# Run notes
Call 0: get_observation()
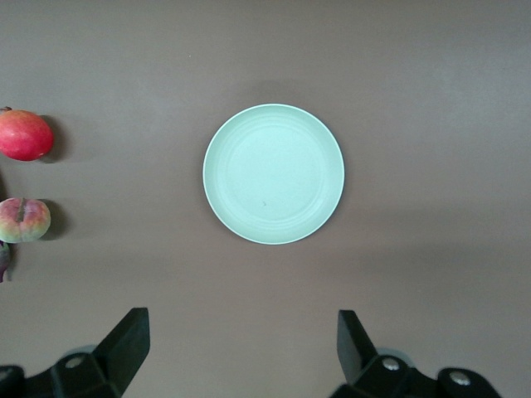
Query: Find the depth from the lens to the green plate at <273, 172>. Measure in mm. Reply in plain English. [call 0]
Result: I'd say 530 millimeters.
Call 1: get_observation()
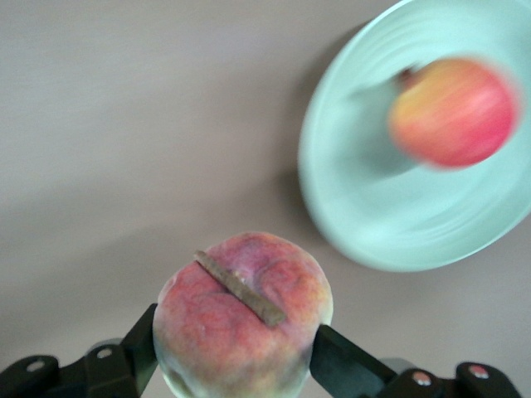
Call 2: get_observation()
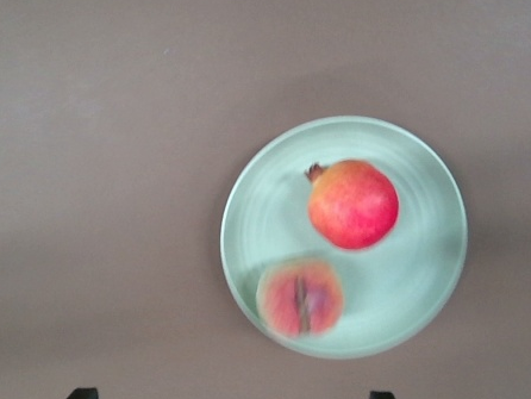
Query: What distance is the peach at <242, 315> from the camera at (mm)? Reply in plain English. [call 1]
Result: 111 millimeters.
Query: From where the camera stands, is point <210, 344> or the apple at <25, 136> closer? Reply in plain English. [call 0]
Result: The apple at <25, 136> is in front.
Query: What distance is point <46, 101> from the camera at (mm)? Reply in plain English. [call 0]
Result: Roughly 536 millimeters.
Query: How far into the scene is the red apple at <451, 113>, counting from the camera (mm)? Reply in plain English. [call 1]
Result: Around 213 millimeters.
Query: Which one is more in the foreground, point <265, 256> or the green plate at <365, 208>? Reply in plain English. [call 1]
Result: The nearer one is point <265, 256>.
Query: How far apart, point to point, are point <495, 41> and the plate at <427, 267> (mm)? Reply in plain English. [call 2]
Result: I get 211 millimeters.
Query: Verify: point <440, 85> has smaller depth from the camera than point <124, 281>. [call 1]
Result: Yes
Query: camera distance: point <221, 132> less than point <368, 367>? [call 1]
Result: No
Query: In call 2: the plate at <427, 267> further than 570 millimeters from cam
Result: No
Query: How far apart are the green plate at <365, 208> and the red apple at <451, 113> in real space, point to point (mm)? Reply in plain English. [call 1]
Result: It's about 103 millimeters.
